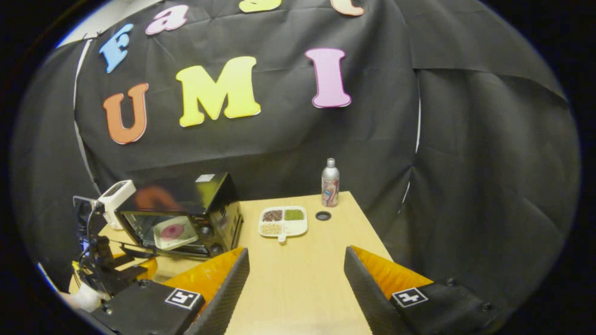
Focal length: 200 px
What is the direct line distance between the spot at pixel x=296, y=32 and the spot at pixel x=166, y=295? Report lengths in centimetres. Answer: Best guess: 91.5 centimeters.
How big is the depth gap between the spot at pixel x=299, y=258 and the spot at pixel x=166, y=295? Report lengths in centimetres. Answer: The spot at pixel x=299, y=258 is farther by 39.5 centimeters.
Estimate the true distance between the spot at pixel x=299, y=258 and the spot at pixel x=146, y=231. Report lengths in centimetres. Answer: Best guess: 50.6 centimeters.
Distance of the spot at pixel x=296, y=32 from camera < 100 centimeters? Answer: yes
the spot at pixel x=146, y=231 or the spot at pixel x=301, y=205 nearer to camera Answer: The closer one is the spot at pixel x=146, y=231.
